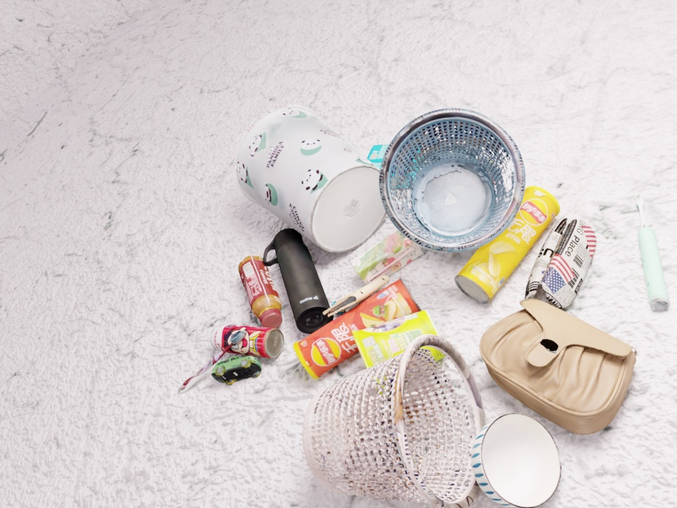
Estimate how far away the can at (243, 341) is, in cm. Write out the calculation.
Edges: (211, 336), (283, 344)
Actual size parallel to the image plane ~ 13.2 cm
Size in the image = sqrt((283 - 211)**2 + (344 - 336)**2) = 72 px
Focal length ~ 650 px
Distance from the camera = focal length * actual size / size in the image = 650 * 13.2 / 72 = 119.2 cm
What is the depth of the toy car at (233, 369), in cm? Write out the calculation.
Edges: (211, 375), (259, 361)
Actual size parallel to the image plane ~ 8.9 cm
Size in the image = sqrt((259 - 211)**2 + (375 - 361)**2) = 50 px
Distance from the camera = focal length * actual size / size in the image = 650 * 8.9 / 50 = 115.7 cm
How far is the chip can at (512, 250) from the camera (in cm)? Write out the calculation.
Edges: (547, 191), (467, 295)
Actual size parallel to the image plane ~ 22.0 cm
Size in the image = sqrt((547 - 467)**2 + (295 - 191)**2) = 131 px
Distance from the camera = focal length * actual size / size in the image = 650 * 22.0 / 131 = 109.2 cm
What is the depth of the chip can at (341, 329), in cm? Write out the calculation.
Edges: (301, 364), (410, 294)
Actual size parallel to the image plane ~ 21.8 cm
Size in the image = sqrt((410 - 301)**2 + (364 - 294)**2) = 130 px
Distance from the camera = focal length * actual size / size in the image = 650 * 21.8 / 130 = 109.0 cm
